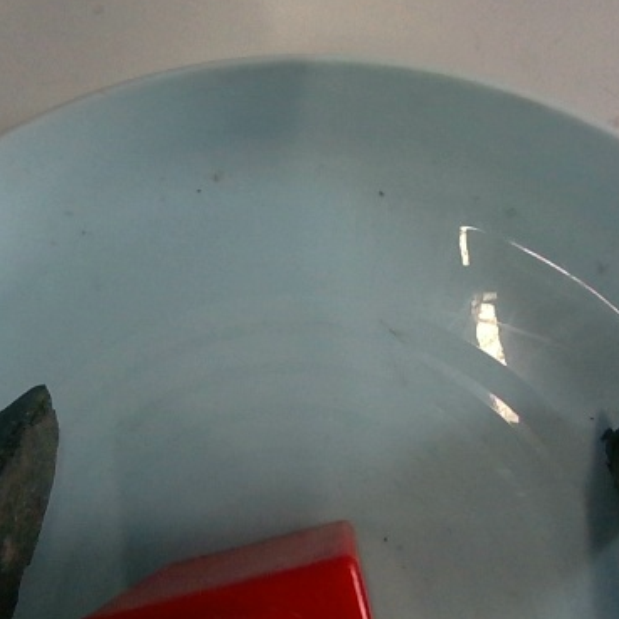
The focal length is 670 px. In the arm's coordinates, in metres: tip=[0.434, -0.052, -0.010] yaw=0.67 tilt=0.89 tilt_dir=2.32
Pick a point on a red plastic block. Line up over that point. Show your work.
Red plastic block: at (230, 598)
Going straight down, the gripper lands at: (333, 419)
Error right in the image ≈ -0.011 m
Error up in the image ≈ -0.024 m
Image right, in the arm's axes = (cos(yaw), sin(yaw)) = (cos(0.67), sin(0.67)) = (0.784, 0.621)
Image up, in the arm's axes = (-sin(yaw), cos(yaw)) = (-0.621, 0.784)
Move = error right × image right + error up × image up = -0.011 × (0.784, 0.621) + (-0.024) × (-0.621, 0.784) = (0.006, -0.026) m
New position = tip + move = (0.434, -0.052) + (0.006, -0.026) = (0.440, -0.078) m
Length of the move = √(0.006² + (-0.026)²) = 0.027 m
Lined up before moving (within 0.02 m)? 0.027 ≥ 0.02, so no
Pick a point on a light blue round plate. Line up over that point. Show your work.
Light blue round plate: at (279, 215)
Going straight down, the gripper lands at: (333, 419)
Error right in the image ≈ -0.009 m
Error up in the image ≈ 0.035 m
Image right, in the arm's axes = (cos(yaw), sin(yaw)) = (cos(0.67), sin(0.67)) = (0.784, 0.621)
Image up, in the arm's axes = (-sin(yaw), cos(yaw)) = (-0.621, 0.784)
Move = error right × image right + error up × image up = -0.009 × (0.784, 0.621) + 0.035 × (-0.621, 0.784) = (-0.029, 0.022) m
New position = tip + move = (0.434, -0.052) + (-0.029, 0.022) = (0.405, -0.030) m
Length of the move = √((-0.029)² + 0.022²) = 0.036 m
Lined up before moving (within 0.02 m)? 0.036 ≥ 0.02, so no
